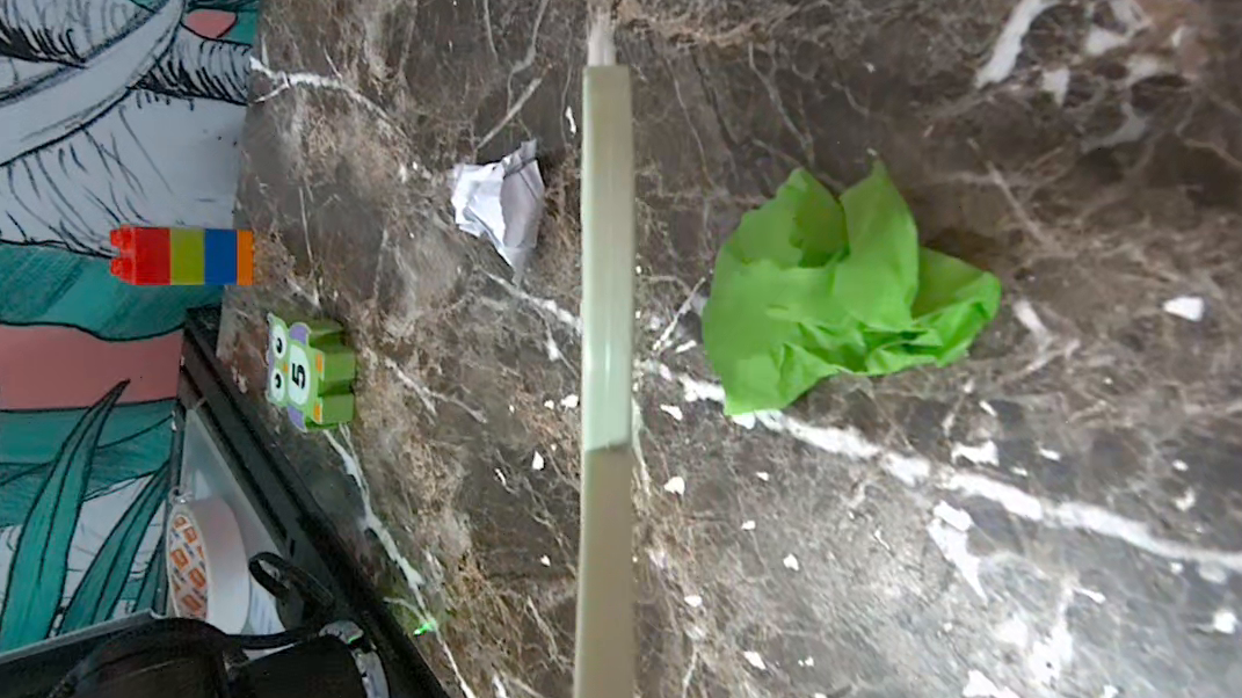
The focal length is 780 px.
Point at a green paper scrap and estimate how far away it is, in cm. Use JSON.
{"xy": [830, 296], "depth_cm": 18.3}
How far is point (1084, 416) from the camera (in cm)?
17.4
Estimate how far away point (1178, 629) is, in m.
0.163
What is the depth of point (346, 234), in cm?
40.8
